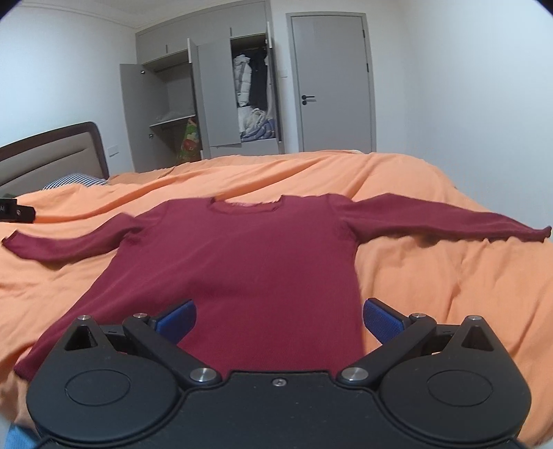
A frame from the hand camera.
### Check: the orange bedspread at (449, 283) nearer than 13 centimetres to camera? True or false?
False

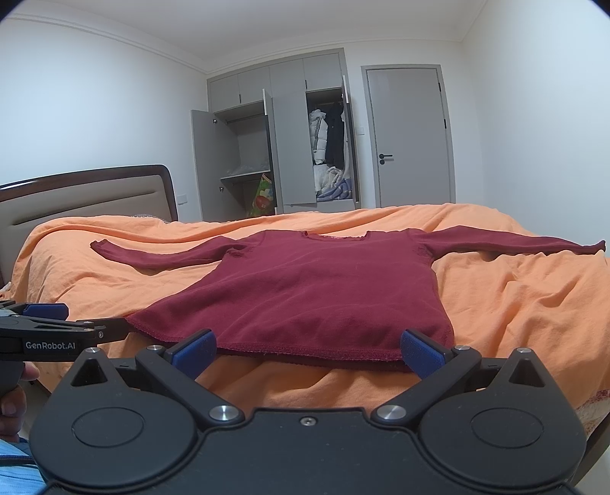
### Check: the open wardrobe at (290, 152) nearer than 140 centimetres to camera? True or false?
False

